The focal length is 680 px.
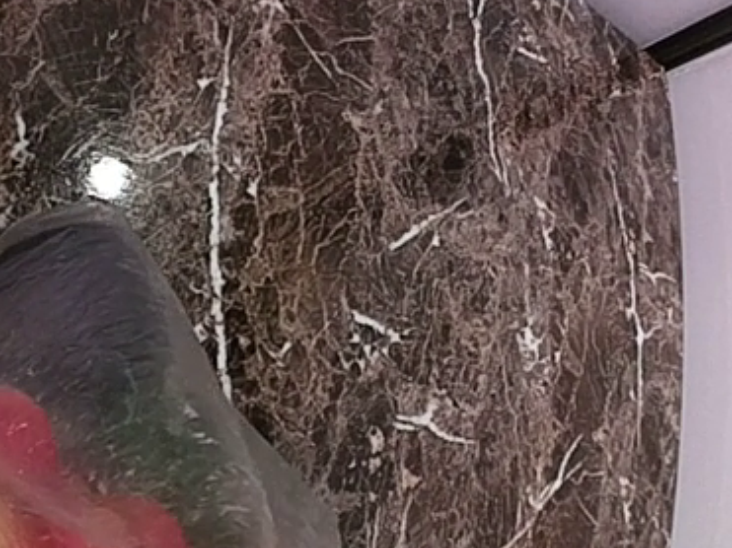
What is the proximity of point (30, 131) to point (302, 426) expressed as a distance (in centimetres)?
22.3

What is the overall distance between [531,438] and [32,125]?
0.397 meters

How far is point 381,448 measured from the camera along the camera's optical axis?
407 mm

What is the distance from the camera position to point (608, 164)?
622mm

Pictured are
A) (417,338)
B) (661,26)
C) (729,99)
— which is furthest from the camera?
(661,26)

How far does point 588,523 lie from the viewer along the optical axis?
51.0cm

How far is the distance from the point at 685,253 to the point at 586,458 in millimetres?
310

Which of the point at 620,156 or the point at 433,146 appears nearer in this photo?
the point at 433,146

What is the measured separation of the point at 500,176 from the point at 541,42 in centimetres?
17.6

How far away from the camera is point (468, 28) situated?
0.542 m

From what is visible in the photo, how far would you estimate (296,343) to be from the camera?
38.6cm

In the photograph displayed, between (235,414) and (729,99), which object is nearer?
(235,414)

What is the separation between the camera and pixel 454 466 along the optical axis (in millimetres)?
438

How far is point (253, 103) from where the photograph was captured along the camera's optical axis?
403 mm

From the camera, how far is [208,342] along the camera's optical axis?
35.5 centimetres

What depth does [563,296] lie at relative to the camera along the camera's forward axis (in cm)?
53.9

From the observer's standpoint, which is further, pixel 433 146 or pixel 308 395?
pixel 433 146

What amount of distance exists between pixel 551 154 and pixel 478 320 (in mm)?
184

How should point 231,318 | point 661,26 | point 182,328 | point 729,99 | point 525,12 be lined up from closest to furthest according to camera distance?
point 182,328, point 231,318, point 525,12, point 729,99, point 661,26

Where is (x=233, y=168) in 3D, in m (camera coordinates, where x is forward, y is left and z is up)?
(0.385, 0.076, 0.062)

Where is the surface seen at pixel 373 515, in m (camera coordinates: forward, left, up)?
(0.394, -0.007, -0.147)

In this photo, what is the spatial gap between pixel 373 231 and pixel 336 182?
4.0 cm

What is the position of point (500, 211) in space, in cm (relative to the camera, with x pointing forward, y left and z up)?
(51.2, -10.3, 4.7)
